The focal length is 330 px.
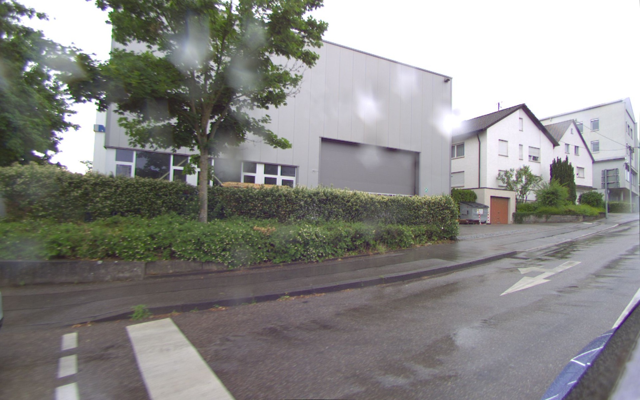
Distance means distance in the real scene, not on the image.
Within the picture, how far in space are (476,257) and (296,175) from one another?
12832mm

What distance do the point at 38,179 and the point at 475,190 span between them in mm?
26258

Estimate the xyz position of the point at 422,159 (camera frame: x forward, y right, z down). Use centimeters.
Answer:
(2393, 769, -257)

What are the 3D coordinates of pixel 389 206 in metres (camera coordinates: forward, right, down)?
(10.86, 2.42, 0.33)

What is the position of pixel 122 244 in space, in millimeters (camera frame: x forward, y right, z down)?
(6426, -3743, 911)

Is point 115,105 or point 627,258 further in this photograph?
point 627,258

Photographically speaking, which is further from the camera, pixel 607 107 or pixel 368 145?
pixel 607 107

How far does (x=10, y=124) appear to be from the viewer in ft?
33.4

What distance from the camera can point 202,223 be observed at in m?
7.72

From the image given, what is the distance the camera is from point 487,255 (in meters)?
8.66

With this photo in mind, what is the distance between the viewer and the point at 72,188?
757 centimetres

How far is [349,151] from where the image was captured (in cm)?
2184

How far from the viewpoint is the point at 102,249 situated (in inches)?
250

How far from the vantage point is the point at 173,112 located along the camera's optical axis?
26.1ft

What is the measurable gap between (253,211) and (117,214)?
131 inches

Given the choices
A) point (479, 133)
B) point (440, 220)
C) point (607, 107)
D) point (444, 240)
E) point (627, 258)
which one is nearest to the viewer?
point (627, 258)

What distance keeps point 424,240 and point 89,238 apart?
29.2ft

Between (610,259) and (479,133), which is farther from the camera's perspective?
(479,133)

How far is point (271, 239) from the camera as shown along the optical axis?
25.2 ft

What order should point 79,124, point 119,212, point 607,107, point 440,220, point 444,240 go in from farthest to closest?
1. point 607,107
2. point 79,124
3. point 440,220
4. point 444,240
5. point 119,212

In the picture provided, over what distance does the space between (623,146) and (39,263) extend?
65.8 m

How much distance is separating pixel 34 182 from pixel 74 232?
2001 millimetres

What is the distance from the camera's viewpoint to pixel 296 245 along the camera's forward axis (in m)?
7.70
